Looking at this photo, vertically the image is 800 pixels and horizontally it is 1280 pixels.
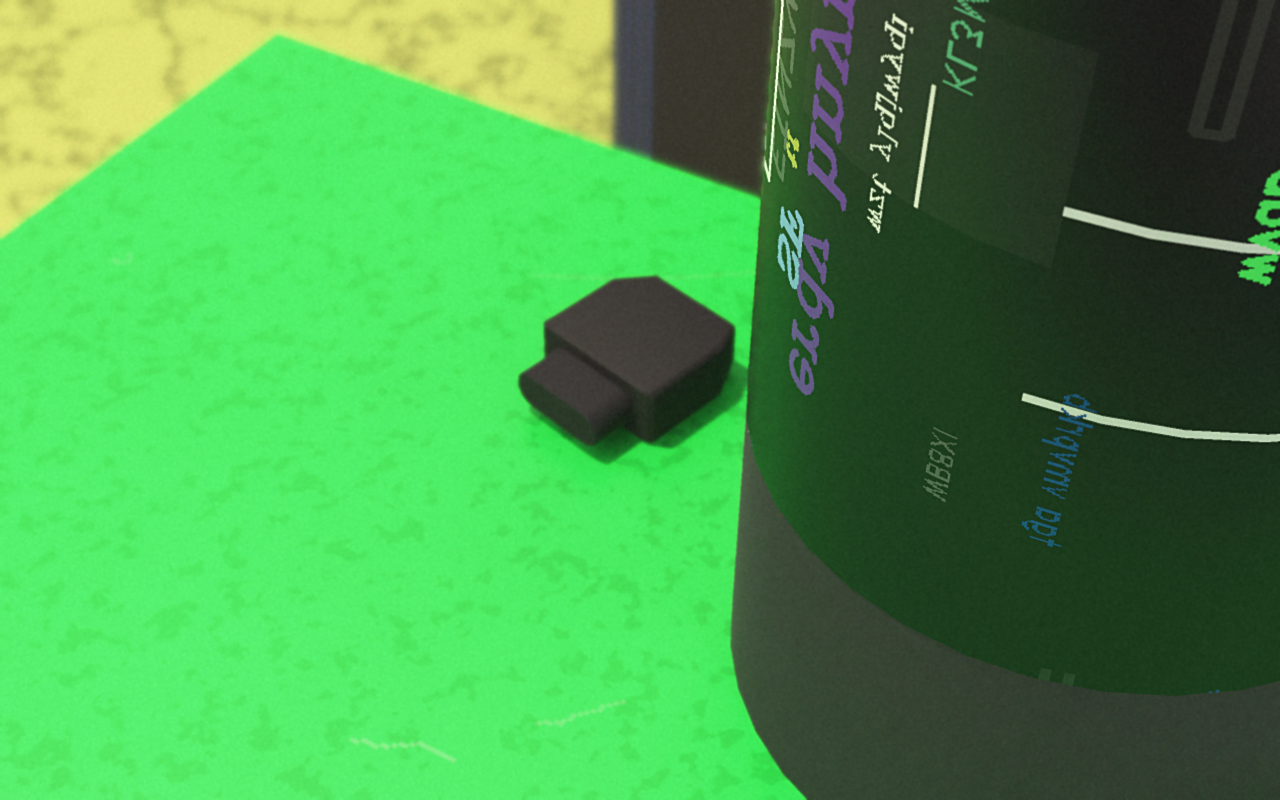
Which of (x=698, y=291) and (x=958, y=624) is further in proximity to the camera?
(x=698, y=291)

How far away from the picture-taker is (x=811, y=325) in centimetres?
16.3

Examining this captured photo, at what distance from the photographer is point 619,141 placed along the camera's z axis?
1.602 meters

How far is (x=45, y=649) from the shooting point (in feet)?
0.719

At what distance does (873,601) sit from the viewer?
6.84 inches

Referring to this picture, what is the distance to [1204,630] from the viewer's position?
6.28 inches

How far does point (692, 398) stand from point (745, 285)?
3.1cm

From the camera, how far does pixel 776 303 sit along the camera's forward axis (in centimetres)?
17.0

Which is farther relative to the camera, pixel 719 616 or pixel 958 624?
pixel 719 616

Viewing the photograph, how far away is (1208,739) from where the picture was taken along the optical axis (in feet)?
0.565

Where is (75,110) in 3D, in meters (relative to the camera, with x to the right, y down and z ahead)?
(-0.627, -0.321, 1.948)

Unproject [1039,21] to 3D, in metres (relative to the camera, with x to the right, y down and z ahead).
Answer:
(0.028, -0.027, 0.124)

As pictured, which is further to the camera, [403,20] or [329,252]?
[403,20]

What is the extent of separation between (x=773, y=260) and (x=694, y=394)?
0.262 ft

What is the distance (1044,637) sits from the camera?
0.536 feet

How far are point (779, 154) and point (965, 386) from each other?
0.029 meters

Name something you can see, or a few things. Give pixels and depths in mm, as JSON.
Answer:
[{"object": "plug", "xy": [629, 360], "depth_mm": 244}]

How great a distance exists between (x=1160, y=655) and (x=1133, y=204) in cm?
5.1
